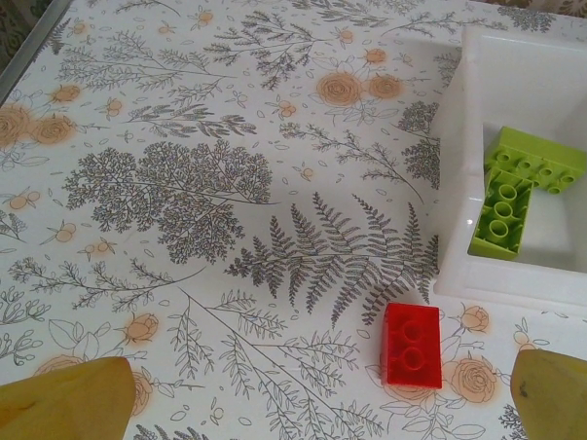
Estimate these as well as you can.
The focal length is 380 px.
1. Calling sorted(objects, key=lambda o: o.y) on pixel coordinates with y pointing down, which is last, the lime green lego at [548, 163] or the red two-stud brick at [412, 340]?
The red two-stud brick.
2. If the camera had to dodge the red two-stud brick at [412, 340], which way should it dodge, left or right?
Left.
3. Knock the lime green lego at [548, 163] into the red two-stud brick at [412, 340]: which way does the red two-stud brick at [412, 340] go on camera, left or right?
Left.
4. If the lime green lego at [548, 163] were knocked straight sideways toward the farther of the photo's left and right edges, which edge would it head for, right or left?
Left.
